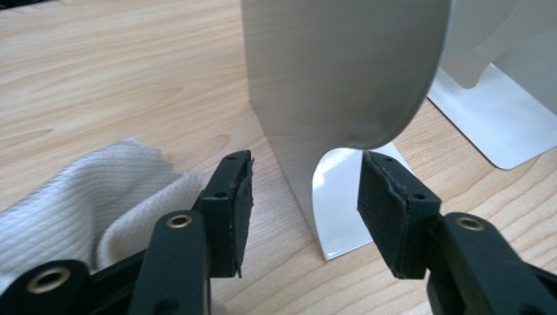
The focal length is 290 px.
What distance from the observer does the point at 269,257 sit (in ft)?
0.547

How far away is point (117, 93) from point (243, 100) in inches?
4.01

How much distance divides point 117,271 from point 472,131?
0.817ft

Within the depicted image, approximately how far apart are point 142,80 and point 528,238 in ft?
0.988

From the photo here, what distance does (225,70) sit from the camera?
24.8cm

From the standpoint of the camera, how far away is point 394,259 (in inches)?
3.11

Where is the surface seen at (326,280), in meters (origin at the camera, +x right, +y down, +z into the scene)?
(0.027, 0.070, 0.162)

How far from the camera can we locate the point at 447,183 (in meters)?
0.198

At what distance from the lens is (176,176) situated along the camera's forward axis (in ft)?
0.572

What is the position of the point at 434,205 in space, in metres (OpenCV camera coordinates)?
(0.040, 0.012, 0.072)

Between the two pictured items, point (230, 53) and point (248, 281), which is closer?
point (248, 281)

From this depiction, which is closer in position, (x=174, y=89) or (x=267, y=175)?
(x=267, y=175)

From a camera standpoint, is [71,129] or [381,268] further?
[71,129]

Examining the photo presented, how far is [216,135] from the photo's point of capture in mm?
211

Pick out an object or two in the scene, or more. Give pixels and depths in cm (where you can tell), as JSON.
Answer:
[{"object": "upright panel", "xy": [340, 72]}, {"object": "white ribbed cloth", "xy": [99, 197], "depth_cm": 13.5}]

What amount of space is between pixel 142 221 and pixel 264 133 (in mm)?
106

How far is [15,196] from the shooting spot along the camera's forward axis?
0.180 metres

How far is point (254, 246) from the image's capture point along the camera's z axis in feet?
0.557
